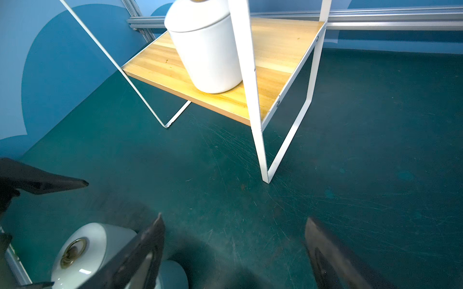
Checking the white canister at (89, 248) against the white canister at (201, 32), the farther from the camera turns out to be the white canister at (89, 248).
